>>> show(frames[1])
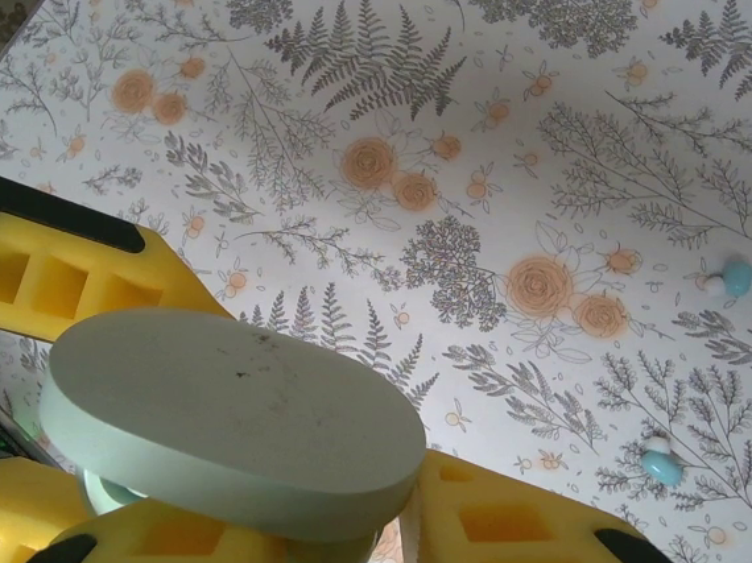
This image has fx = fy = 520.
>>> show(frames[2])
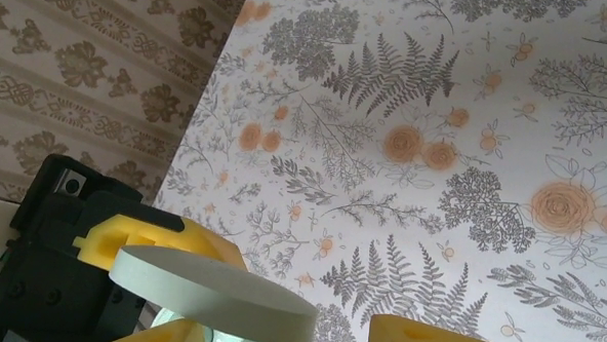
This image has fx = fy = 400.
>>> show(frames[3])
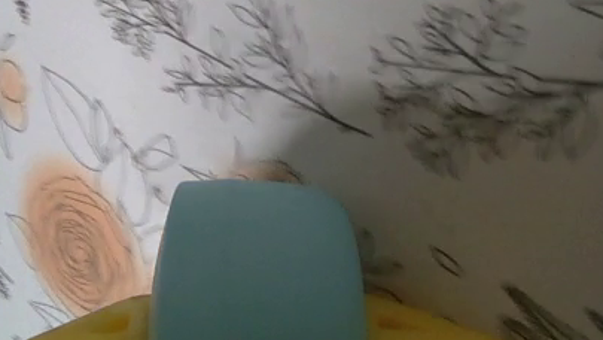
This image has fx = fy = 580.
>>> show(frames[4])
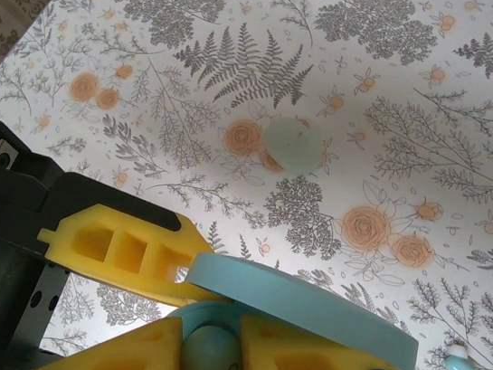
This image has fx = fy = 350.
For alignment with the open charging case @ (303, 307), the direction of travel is right.
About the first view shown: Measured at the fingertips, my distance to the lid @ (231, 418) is 3.0 cm.
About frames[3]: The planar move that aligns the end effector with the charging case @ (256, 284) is 0.0 cm right and 2.4 cm up.
